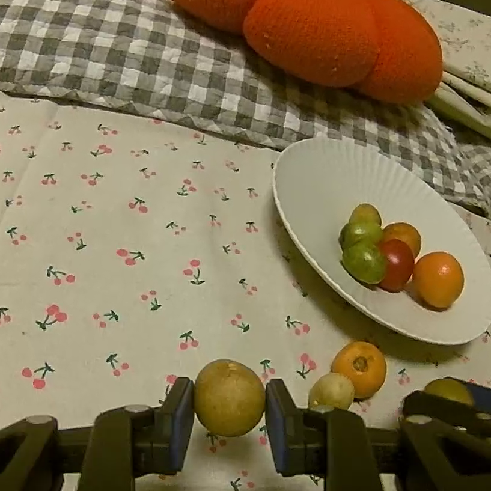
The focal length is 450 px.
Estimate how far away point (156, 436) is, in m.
0.106
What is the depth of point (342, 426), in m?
0.101
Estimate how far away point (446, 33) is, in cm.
59.6
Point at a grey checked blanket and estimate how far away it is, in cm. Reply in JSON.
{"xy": [26, 18], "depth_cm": 32.3}
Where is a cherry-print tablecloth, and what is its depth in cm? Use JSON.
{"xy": [26, 253], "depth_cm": 25.3}
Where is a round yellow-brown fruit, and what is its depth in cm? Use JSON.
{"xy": [229, 404], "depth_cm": 14.4}
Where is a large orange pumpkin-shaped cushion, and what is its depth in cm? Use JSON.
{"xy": [296, 5], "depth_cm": 33.9}
